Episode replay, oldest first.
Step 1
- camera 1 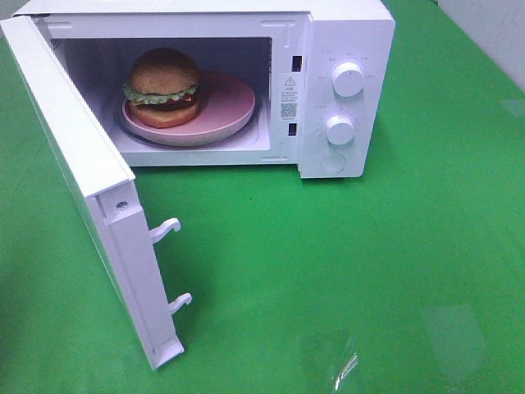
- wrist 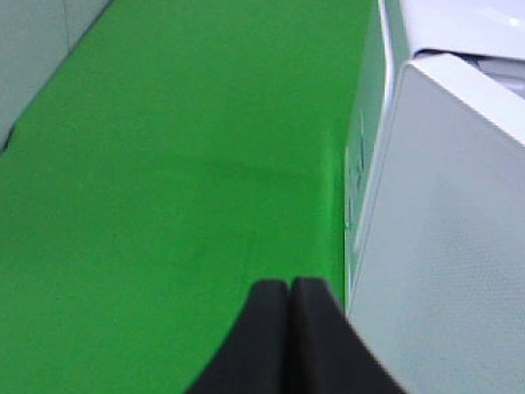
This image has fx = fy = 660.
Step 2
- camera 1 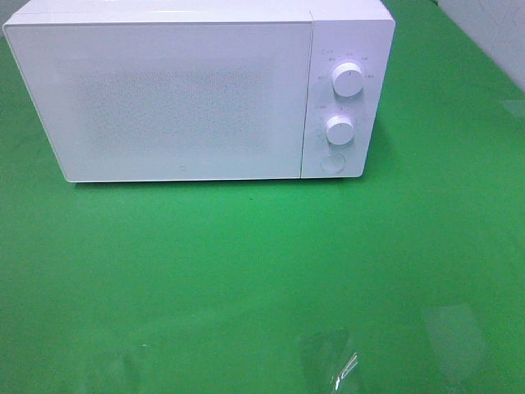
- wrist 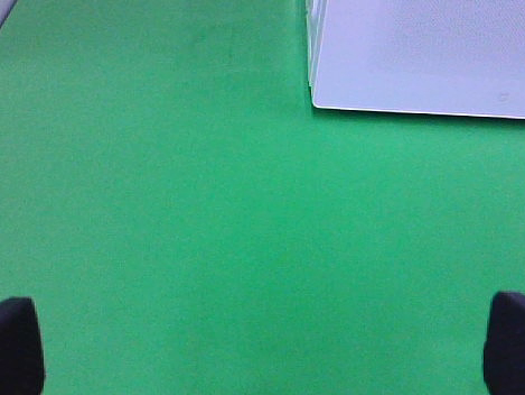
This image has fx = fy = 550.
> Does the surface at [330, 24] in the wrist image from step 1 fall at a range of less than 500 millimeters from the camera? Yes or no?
No.
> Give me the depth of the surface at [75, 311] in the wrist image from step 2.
397 millimeters.
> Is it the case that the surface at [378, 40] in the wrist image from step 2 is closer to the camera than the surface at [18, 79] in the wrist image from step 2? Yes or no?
Yes.
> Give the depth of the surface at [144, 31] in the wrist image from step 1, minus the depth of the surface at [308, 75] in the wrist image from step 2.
335 millimeters.
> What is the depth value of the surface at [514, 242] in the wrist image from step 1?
296 millimeters.
